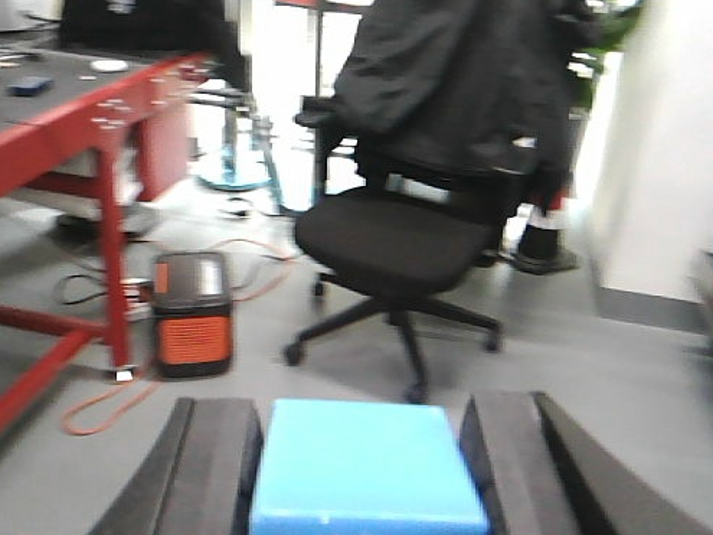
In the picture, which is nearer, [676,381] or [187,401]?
[187,401]

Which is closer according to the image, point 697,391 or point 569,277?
point 697,391

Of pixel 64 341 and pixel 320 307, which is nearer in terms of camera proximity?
pixel 64 341

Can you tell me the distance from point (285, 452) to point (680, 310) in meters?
2.427

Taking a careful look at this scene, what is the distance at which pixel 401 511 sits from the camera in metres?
0.086

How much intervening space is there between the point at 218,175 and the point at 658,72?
1.821m

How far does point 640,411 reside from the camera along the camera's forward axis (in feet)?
6.420

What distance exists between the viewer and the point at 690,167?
6.837ft

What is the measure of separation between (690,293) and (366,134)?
3.716 feet

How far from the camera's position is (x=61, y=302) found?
220.6 centimetres

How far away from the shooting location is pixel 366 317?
81.95 inches

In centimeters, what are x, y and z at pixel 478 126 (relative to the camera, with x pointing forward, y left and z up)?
(192.9, -32.8, 38.0)

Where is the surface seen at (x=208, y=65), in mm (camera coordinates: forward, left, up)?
(2048, 425, 577)

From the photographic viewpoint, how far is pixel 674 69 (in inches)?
78.32

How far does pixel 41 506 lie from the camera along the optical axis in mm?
1522

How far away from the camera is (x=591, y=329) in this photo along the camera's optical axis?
2318mm

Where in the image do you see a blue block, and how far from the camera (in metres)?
(362, 480), 0.091 metres

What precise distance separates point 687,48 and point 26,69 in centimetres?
168.8
